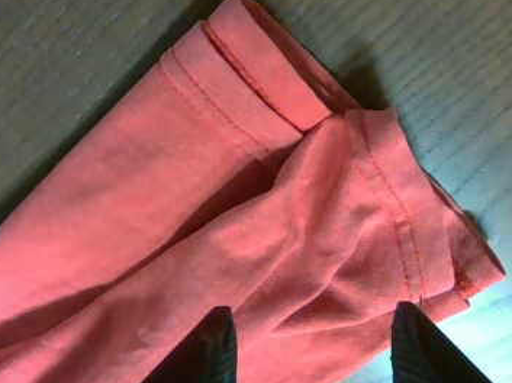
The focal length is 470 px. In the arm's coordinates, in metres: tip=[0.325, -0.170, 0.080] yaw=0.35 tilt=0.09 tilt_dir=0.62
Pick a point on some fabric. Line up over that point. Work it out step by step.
Fabric: at (242, 198)
Going straight down, the gripper lands at: (293, 183)
Offset right in the picture ~ -0.019 m
Offset up in the picture ~ -0.012 m
Picture right, in the arm's axes = (cos(yaw), sin(yaw)) = (cos(0.35), sin(0.35)) = (0.939, 0.343)
Picture up, in the arm's axes = (-sin(yaw), cos(yaw)) = (-0.343, 0.939)
Move = offset right * picture right + offset up * picture up = -0.019 * (0.939, 0.343) + (-0.012) * (-0.343, 0.939) = (-0.014, -0.018) m
New position = tip + move = (0.325, -0.170) + (-0.014, -0.018) = (0.311, -0.188) m
Distance to move = sqrt((-0.014)**2 + (-0.018)**2) = 0.023 m
Already lined up (within 0.02 m)? 0.023 >= 0.02, so no
